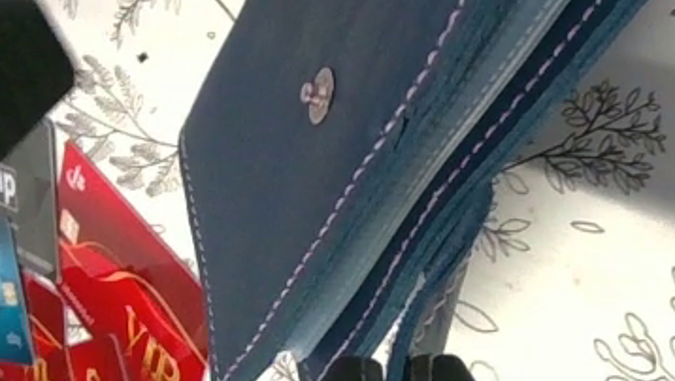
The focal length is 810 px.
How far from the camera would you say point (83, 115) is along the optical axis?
0.247 meters

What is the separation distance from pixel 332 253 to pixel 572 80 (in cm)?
4.2

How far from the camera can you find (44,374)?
295 millimetres

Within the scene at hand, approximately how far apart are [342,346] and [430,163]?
38 millimetres

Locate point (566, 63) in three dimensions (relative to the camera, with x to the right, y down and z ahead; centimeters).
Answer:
(2.8, -1.5, 9.5)

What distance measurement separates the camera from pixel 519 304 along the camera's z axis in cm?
14.4

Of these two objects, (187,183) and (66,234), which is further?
(66,234)

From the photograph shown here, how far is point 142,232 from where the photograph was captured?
233 mm

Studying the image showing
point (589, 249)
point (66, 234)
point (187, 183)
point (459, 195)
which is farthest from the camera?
point (66, 234)

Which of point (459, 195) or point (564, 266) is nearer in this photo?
point (459, 195)

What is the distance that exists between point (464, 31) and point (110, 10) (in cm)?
15.8

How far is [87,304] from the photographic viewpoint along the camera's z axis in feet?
0.865

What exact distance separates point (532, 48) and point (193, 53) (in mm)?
124

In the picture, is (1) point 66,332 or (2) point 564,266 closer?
(2) point 564,266

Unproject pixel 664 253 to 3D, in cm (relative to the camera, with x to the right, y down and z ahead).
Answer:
(5.0, 1.0, 12.2)

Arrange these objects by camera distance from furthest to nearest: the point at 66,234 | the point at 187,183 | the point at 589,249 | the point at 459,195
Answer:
the point at 66,234
the point at 187,183
the point at 589,249
the point at 459,195

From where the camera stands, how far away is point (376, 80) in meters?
0.109

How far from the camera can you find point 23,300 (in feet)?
0.982

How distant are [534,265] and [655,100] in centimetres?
3.7

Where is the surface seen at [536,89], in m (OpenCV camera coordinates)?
(0.025, -0.013, 0.098)

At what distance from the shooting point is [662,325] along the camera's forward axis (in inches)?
4.92

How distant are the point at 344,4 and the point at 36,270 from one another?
0.668ft

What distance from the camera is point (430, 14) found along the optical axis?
3.85 inches
